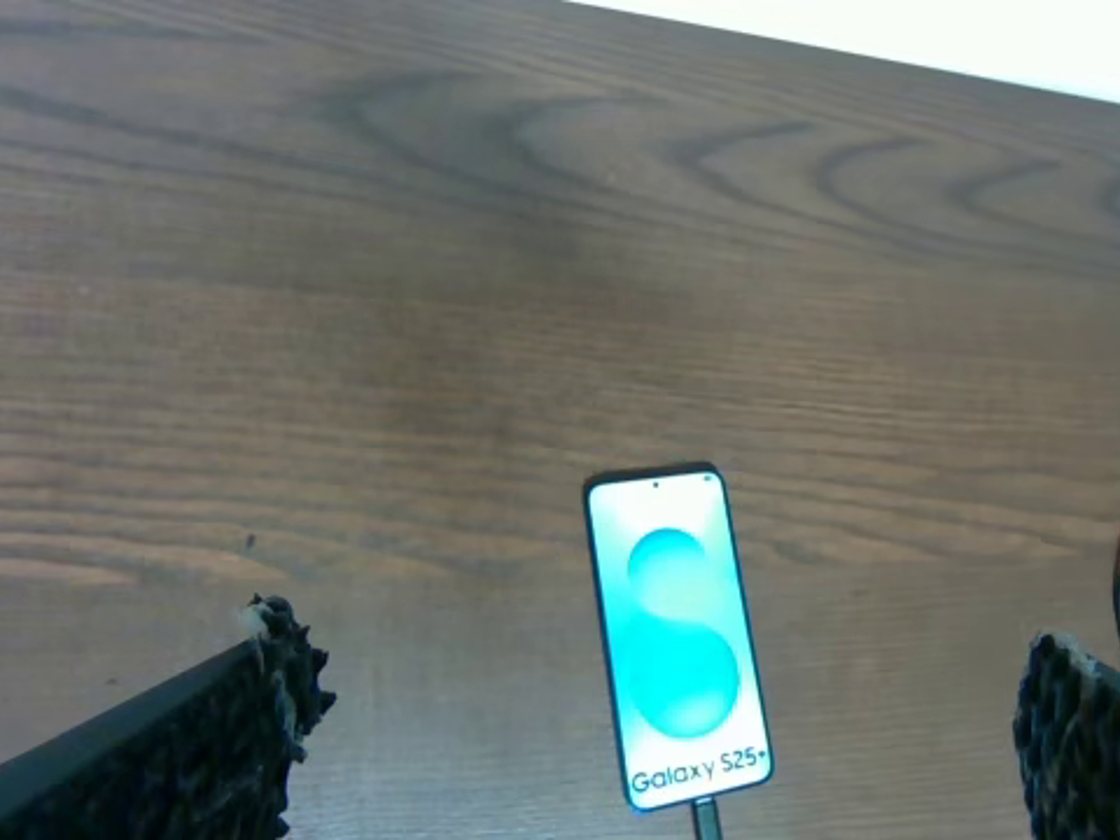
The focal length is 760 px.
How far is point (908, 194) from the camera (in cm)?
50.7
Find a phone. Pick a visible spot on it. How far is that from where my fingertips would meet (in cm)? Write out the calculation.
Where the fingertips would meet: at (666, 688), depth ~ 9.5 cm
Phone: at (670, 591), depth ~ 38.0 cm
Forward = object depth - fingertip depth = 38.0 - 9.5 = 28.5 cm
Right of the fingertips ~ -0.1 cm
Down from the fingertips ~ 5.2 cm
Total distance = sqrt(forward**2 + right**2 + down**2) = sqrt(28.5**2 + (-0.1)**2 + 5.2**2) = 29.0 cm
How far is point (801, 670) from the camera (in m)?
0.397
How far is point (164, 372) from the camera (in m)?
0.351
